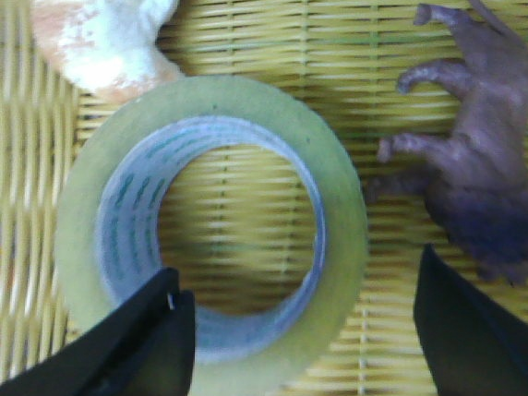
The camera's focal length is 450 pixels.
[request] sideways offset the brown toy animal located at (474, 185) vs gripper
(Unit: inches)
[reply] Right: 2.5 inches.
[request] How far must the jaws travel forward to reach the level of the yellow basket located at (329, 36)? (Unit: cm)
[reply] 11.9 centimeters.
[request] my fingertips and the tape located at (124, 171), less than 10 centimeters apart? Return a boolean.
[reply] True
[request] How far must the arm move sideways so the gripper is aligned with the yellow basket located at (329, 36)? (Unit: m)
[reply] Right: 0.013 meters.
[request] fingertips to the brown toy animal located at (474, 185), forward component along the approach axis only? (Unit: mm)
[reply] 61 millimeters.
